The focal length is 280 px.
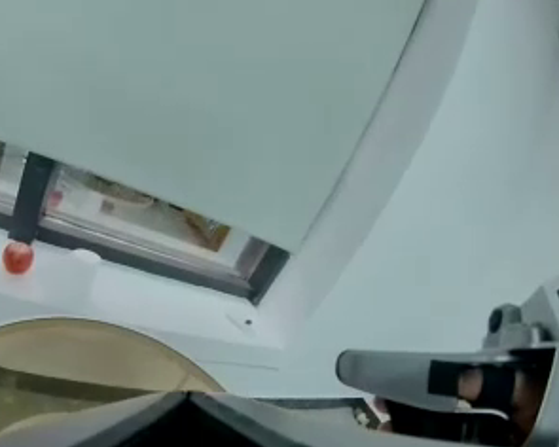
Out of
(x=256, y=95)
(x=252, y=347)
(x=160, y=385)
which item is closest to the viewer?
(x=160, y=385)

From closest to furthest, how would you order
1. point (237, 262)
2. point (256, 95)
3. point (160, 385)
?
point (160, 385)
point (256, 95)
point (237, 262)

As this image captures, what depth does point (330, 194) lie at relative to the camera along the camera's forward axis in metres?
1.054

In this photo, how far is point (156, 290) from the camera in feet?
2.721

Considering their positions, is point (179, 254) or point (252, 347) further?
point (179, 254)

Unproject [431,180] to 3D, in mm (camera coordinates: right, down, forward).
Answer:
(521, -149, 995)

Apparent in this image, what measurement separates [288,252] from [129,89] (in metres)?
0.786

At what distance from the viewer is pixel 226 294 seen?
110.7 centimetres

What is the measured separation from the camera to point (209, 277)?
1039mm

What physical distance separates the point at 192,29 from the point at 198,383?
839 millimetres

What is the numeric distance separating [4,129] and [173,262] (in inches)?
26.70

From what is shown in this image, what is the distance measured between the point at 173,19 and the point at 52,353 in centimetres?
81.5

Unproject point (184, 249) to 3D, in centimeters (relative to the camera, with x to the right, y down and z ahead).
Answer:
(-37.3, 10.0, 109.5)

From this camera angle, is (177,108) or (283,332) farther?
(283,332)

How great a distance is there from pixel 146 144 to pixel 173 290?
0.492 m

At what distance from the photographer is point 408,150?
3.017 ft

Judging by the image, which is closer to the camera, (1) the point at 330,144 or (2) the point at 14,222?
(2) the point at 14,222

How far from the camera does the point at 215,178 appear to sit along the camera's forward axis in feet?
2.626

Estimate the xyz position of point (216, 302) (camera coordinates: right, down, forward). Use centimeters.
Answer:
(-21.9, 28.7, 100.1)

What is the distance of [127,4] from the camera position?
52.4 cm

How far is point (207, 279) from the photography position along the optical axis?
1.038 metres

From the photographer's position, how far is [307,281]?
101.9 centimetres

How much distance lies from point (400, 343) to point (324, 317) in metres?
0.678
